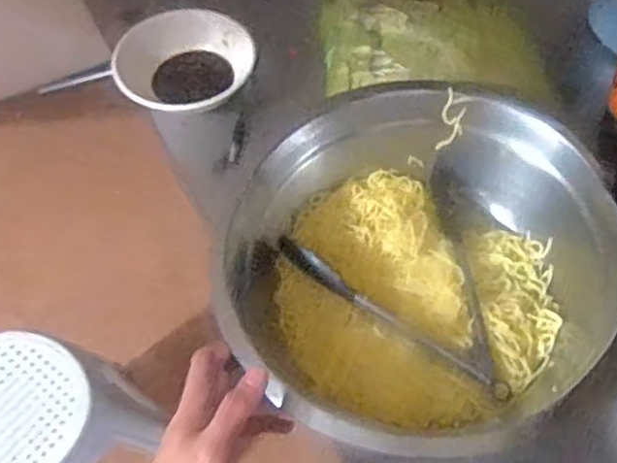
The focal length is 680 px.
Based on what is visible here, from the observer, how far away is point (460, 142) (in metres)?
0.65

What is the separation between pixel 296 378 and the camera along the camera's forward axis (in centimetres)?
55.6

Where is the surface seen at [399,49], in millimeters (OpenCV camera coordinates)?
(95, -183, 693)

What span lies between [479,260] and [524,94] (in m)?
0.19

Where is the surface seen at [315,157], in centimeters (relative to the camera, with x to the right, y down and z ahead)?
(1.0, -6.5, 61.5)

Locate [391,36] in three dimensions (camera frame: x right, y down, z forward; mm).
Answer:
(88, -197, 697)

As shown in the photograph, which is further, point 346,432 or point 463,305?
point 463,305

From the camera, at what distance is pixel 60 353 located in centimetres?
119.8

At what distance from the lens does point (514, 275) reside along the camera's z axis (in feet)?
2.04

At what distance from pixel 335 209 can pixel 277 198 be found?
0.07 metres

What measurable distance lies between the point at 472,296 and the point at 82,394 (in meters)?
0.77

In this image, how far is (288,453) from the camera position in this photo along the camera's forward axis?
1544mm

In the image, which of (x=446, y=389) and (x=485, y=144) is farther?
(x=485, y=144)

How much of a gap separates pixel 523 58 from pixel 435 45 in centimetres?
9.9

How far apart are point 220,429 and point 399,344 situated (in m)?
0.20

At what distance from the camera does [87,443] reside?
1.13m

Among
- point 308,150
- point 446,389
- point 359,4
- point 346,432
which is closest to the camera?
point 346,432

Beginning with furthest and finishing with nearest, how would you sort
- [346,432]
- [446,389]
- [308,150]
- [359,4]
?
[359,4], [308,150], [446,389], [346,432]

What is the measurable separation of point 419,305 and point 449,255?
2.42 inches

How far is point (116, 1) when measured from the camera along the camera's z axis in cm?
98.4

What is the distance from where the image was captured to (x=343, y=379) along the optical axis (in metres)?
0.56

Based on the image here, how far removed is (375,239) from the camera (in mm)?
642
